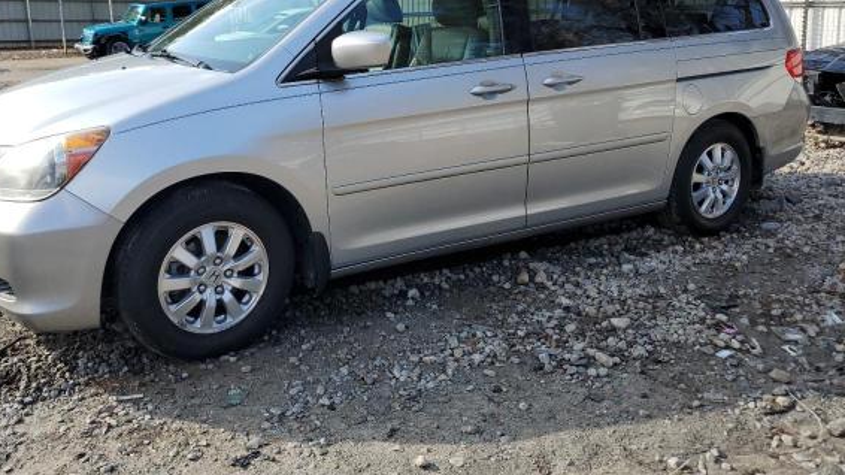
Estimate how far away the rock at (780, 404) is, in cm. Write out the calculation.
Opposite edges: (759, 406), (796, 404)
Actual size ≈ 14.0 cm
Size in the image = √((796 - 759)² + (406 - 404)²) = 37 px
Focal length ≈ 820 px
Distance from the camera = focal length · actual size / size in the image = 820 · 14.0 / 37 = 310.3 cm
